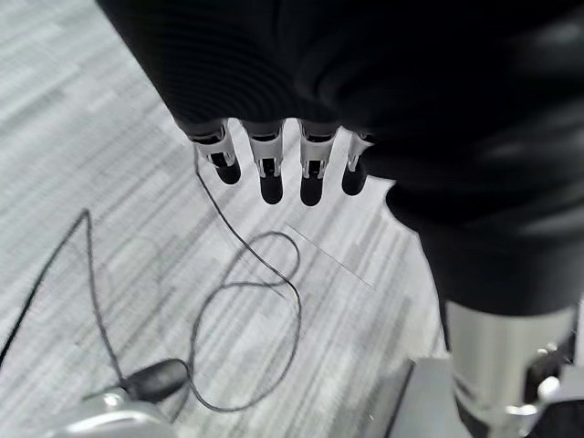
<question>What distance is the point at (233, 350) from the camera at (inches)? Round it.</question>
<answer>Around 23 inches.</answer>
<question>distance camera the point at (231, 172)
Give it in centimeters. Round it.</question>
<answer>Around 18 centimeters.</answer>
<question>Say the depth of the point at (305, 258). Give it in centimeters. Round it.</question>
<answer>Around 70 centimeters.</answer>
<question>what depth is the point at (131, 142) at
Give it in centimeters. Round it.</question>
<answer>Around 65 centimeters.</answer>
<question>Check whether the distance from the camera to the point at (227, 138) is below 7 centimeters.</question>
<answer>No.</answer>
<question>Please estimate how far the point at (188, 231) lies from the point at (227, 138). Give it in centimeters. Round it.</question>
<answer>Around 54 centimeters.</answer>
